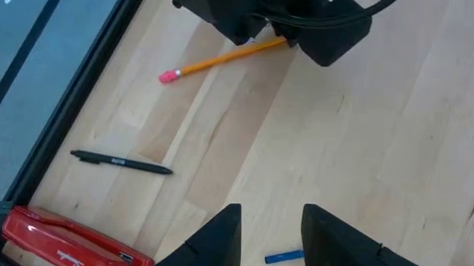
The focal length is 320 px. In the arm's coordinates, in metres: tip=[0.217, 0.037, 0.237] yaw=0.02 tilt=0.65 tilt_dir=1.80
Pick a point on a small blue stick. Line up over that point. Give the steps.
Small blue stick: pixel (293, 255)
Where the gripper would land: (291, 247)
Gap right in the image: about 0.002 m
Gap up in the image: about -0.008 m
Image right, in the arm's axes = (cos(yaw), sin(yaw)) = (cos(0.02), sin(0.02)) = (1.000, 0.020)
Image up, in the arm's axes = (-sin(yaw), cos(yaw)) = (-0.020, 1.000)
Move = gap right * image right + gap up * image up = 0.002 * (1.000, 0.020) + (-0.008) * (-0.020, 1.000) = (0.002, -0.008) m
New position = tip + move = (0.217, 0.037) + (0.002, -0.008) = (0.219, 0.029) m
Distance to move = sqrt(0.002^2 + (-0.008)^2) = 0.008 m
Already lined up (within 0.02 m)? 0.008 < 0.02, so yes
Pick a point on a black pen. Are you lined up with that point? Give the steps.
Black pen: pixel (87, 156)
Where the gripper would land: (291, 247)
Gap right in the image: about -0.257 m
Gap up in the image: about 0.116 m
Image right, in the arm's axes = (cos(yaw), sin(yaw)) = (cos(0.02), sin(0.02)) = (1.000, 0.020)
Image up, in the arm's axes = (-sin(yaw), cos(yaw)) = (-0.020, 1.000)
Move = gap right * image right + gap up * image up = -0.257 * (1.000, 0.020) + 0.116 * (-0.020, 1.000) = (-0.259, 0.111) m
New position = tip + move = (0.217, 0.037) + (-0.259, 0.111) = (-0.042, 0.148) m
Distance to move = sqrt((-0.259)^2 + 0.111^2) = 0.282 m
Lined up (within 0.02 m)? 0.282 >= 0.02, so no
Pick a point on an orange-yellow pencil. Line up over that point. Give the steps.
Orange-yellow pencil: pixel (171, 76)
Where the gripper would land: (291, 247)
Gap right in the image: about -0.146 m
Gap up in the image: about 0.220 m
Image right, in the arm's axes = (cos(yaw), sin(yaw)) = (cos(0.02), sin(0.02)) = (1.000, 0.020)
Image up, in the arm's axes = (-sin(yaw), cos(yaw)) = (-0.020, 1.000)
Move = gap right * image right + gap up * image up = -0.146 * (1.000, 0.020) + 0.220 * (-0.020, 1.000) = (-0.150, 0.217) m
New position = tip + move = (0.217, 0.037) + (-0.150, 0.217) = (0.067, 0.254) m
Distance to move = sqrt((-0.150)^2 + 0.217^2) = 0.264 m
Already lined up (within 0.02 m)? 0.264 >= 0.02, so no
